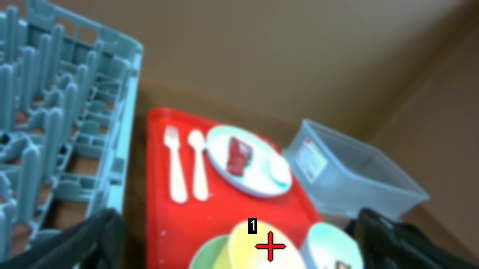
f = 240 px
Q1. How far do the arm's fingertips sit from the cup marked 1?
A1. 6.3 inches

